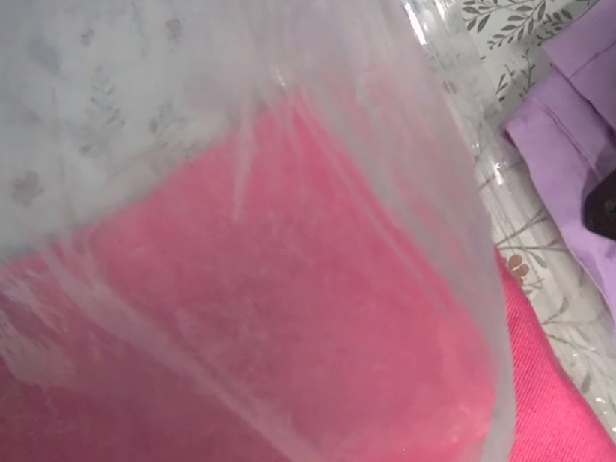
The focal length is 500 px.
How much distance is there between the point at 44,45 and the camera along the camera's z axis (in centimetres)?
31.7

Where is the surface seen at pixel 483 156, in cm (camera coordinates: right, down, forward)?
(8.7, -3.5, 23.9)

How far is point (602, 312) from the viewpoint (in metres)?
0.20

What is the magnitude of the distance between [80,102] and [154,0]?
0.07 metres

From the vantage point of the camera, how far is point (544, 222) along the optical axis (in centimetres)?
22.2

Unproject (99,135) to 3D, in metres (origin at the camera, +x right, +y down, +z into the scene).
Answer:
(-0.098, -0.043, 0.290)

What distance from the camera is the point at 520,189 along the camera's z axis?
23.0 cm

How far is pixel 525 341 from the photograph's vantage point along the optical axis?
178 mm

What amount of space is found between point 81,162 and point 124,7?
8.7cm

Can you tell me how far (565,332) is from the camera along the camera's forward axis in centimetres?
20.6

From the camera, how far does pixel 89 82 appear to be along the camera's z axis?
304 millimetres

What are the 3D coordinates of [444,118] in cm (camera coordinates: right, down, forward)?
(6.8, -5.2, 24.3)

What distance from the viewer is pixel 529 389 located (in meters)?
0.17

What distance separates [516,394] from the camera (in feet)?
0.57

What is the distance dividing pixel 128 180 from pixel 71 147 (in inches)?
1.54
